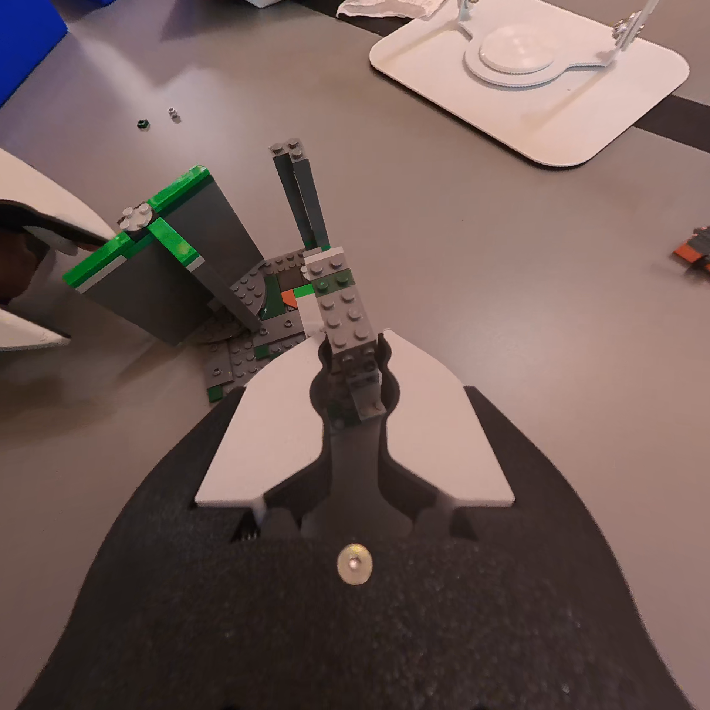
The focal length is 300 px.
what is distance of point (73,61) to the camera Answer: 335 millimeters
Is the camera more than 260 millimeters away from point (684,324)? Yes or no? Answer: No
How much more remote from the camera is point (613,138) than point (320,455)? Answer: 145 millimeters
Distance, point (320,455) to point (544,363)? Answer: 153 millimeters
Say whether point (521,508) is located less than 27 millimeters from the camera that shot this. Yes or no? Answer: No
does point (541,472) exceed 50 millimeters in distance from the camera
Yes or no? Answer: Yes
Estimate the true distance between point (613,138) and point (684,324). Answer: 149 millimeters
Is point (544,363) out past 70 millimeters from the camera? Yes or no? Answer: Yes
